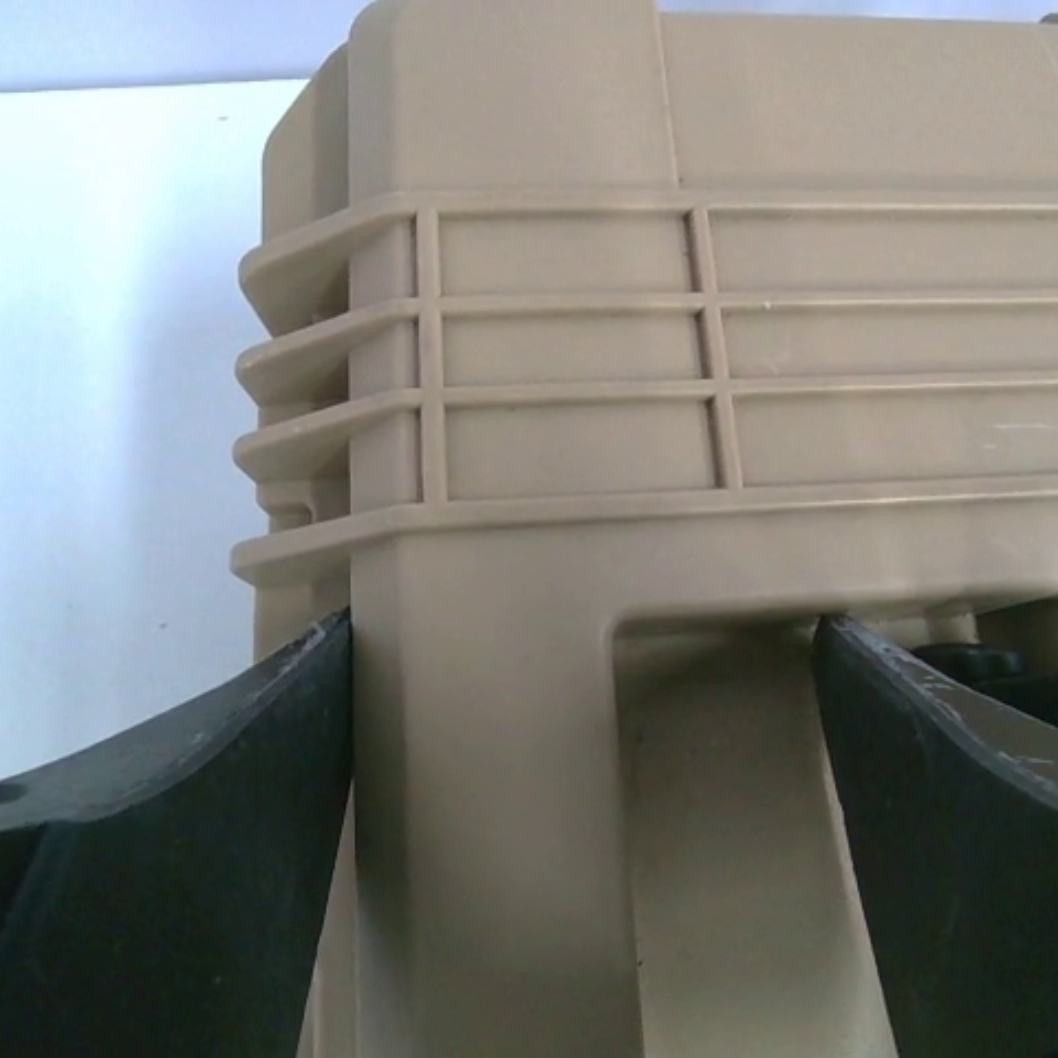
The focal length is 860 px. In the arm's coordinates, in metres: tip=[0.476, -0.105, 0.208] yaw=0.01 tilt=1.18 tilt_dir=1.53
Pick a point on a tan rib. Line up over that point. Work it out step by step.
Tan rib: at (386, 523)
Where the gripper would land: (598, 638)
Offset right in the image ≈ -0.035 m
Offset up in the image ≈ 0.014 m
Image right, in the arm's axes = (cos(yaw), sin(yaw)) = (cos(0.01), sin(0.01)) = (1.000, 0.010)
Image up, in the arm's axes = (-sin(yaw), cos(yaw)) = (-0.010, 1.000)
Move = offset right × image right + offset up × image up = -0.035 × (1.000, 0.010) + 0.014 × (-0.010, 1.000) = (-0.035, 0.014) m
Goal = tip + move = (0.476, -0.105) + (-0.035, 0.014) = (0.441, -0.091) m
Length of the move = √((-0.035)² + 0.014²) = 0.038 m
Lined up to begin with (within 0.02 m)? 0.038 ≥ 0.02, so no
